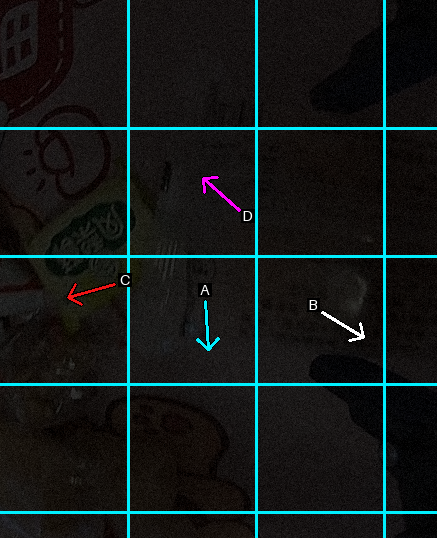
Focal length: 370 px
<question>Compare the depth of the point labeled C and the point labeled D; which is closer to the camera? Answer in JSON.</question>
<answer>{"estimate": "point labeled D"}</answer>
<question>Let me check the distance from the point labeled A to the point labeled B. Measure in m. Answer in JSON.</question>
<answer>{"estimate_m": 0.078}</answer>
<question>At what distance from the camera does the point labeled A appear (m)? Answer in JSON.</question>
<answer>{"estimate_m": 0.158}</answer>
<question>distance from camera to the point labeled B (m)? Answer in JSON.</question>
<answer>{"estimate_m": 0.098}</answer>
